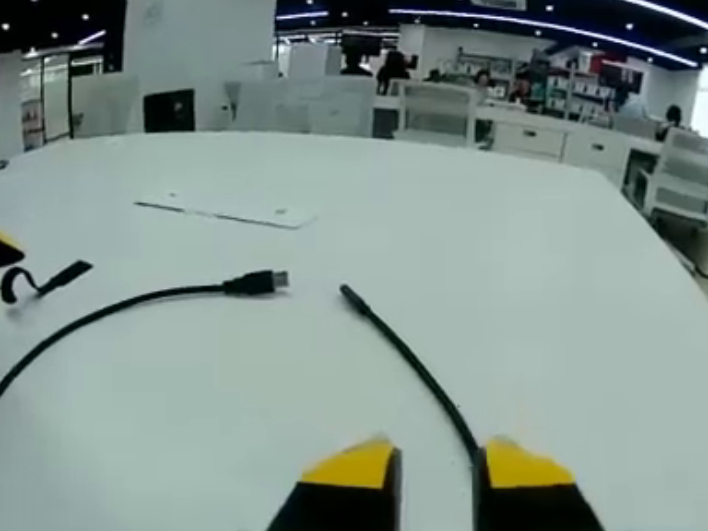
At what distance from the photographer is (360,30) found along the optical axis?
17.697 ft

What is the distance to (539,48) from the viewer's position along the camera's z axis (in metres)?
4.755

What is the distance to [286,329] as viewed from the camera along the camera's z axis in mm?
268

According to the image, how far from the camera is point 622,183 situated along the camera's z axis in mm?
1842

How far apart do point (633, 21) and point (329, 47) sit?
5342mm

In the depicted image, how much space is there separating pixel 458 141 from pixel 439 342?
203.0 cm

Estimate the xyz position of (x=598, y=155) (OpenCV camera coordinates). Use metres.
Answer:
(1.374, -0.640, 1.837)

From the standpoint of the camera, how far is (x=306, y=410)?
20.3cm

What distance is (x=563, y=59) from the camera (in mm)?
4688

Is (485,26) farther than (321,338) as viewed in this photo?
Yes

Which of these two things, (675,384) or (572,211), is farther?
(572,211)

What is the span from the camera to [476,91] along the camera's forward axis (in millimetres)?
1876

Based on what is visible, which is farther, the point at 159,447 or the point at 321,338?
the point at 321,338

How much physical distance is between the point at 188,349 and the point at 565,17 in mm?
6590

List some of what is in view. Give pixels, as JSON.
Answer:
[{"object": "cable", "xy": [419, 367]}]

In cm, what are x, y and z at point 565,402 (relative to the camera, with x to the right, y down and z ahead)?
(12.0, 8.3, 19.4)

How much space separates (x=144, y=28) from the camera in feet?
8.172

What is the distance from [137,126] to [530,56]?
5333mm
